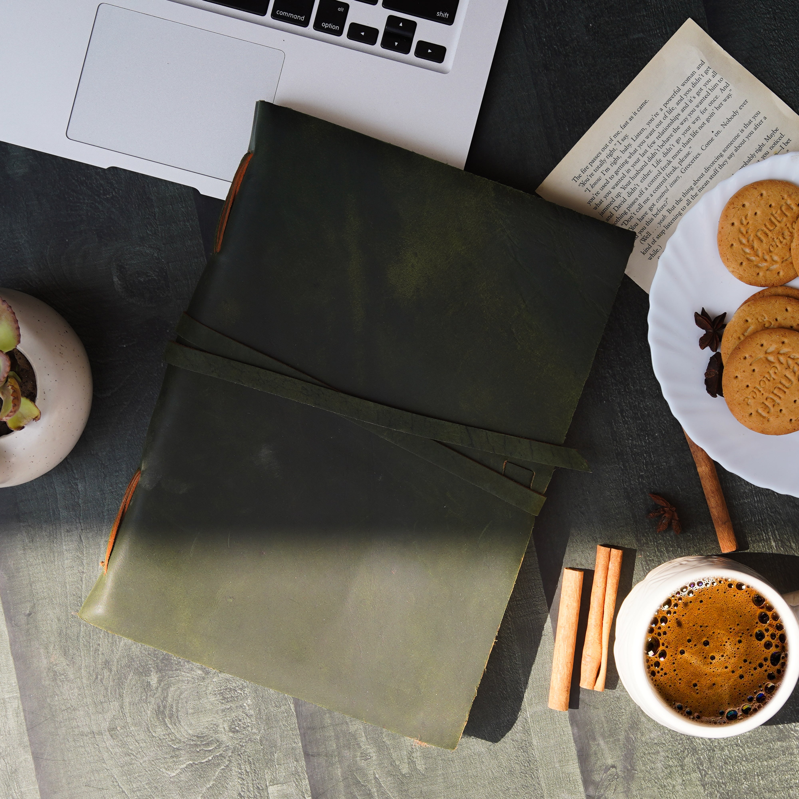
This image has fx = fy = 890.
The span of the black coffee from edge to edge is 7.5 centimeters.
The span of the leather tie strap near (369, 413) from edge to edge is 1.3 centimeters.
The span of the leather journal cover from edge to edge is 20.9 centimeters.
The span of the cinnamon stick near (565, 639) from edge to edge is 1.2 centimeters.
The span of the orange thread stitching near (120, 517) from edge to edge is 0.3 centimeters.
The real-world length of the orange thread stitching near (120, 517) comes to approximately 5.7 centimeters.
